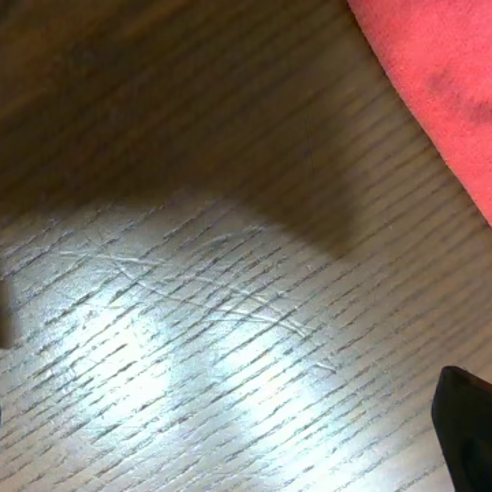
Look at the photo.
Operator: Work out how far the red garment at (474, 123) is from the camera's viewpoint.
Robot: Approximately 10.4cm
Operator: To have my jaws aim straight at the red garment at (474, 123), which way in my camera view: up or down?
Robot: Up
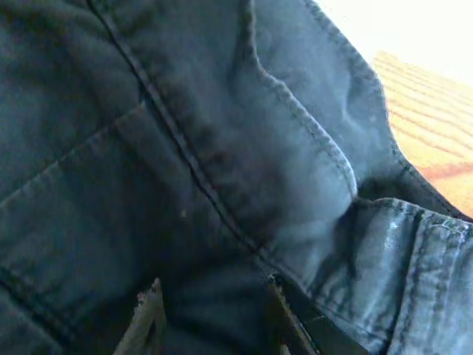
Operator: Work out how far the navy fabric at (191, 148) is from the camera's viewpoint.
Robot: Approximately 14.1cm
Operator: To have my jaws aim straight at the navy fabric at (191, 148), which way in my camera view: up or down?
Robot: Up
